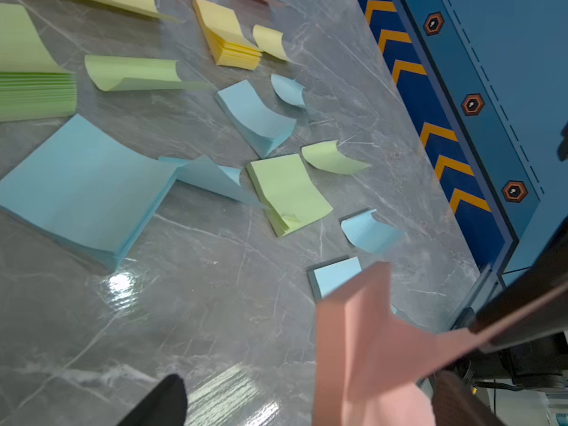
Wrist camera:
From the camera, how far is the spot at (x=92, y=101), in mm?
252 millimeters
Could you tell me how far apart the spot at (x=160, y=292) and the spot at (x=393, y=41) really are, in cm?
78.3 centimeters
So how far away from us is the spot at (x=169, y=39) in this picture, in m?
0.319 meters
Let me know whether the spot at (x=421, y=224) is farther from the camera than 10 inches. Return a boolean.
true
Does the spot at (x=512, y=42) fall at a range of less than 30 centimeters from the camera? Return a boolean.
false
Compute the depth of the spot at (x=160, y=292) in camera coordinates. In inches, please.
9.1 inches
